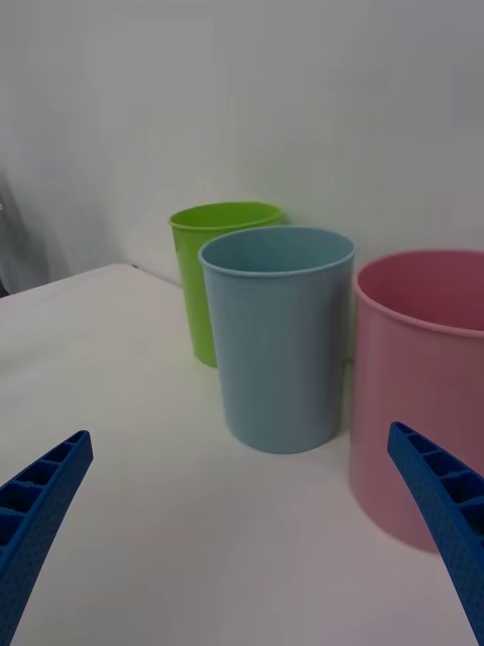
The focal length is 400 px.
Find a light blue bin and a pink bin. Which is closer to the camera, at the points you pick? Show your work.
Light blue bin: pixel (279, 317), depth ≈ 37.2 cm
Pink bin: pixel (420, 335), depth ≈ 25.7 cm
Comparison: 25.7 < 37.2
Closer: pink bin
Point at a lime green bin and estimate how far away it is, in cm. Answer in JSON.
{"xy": [191, 229], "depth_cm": 52.0}
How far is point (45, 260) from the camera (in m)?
1.741
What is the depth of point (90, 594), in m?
0.334
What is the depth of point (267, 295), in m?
0.361
